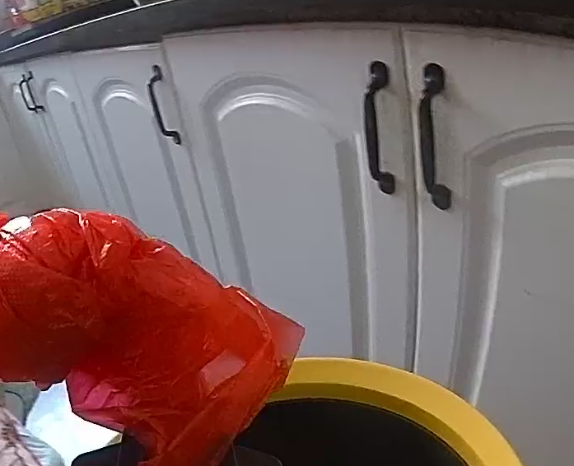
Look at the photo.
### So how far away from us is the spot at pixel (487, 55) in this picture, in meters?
0.342 meters

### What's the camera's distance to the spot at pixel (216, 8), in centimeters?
51.9 centimeters

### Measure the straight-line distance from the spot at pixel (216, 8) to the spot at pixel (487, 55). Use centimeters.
30.8 centimeters

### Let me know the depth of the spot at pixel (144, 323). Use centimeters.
9.3 centimeters

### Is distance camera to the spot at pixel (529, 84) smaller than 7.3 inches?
no

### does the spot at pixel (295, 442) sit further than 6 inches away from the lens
yes

